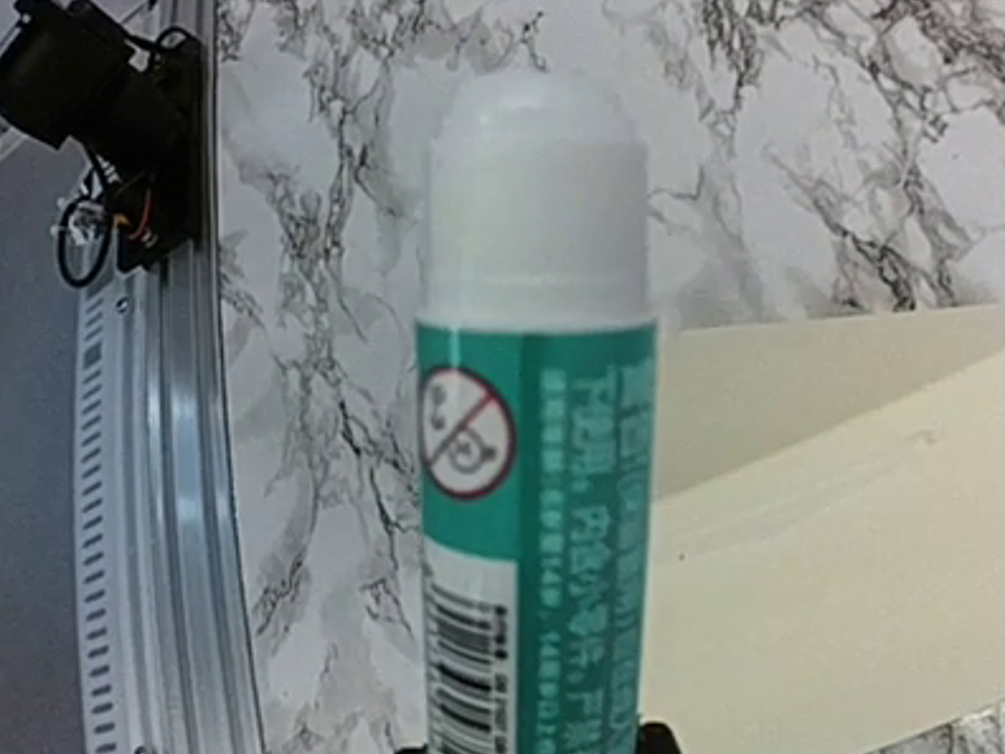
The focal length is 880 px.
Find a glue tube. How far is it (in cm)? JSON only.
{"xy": [534, 323], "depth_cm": 6.1}
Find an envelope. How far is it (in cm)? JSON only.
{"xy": [884, 549], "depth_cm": 26.8}
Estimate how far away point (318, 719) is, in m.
0.341
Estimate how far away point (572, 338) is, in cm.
6.1
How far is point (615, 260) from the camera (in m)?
0.062
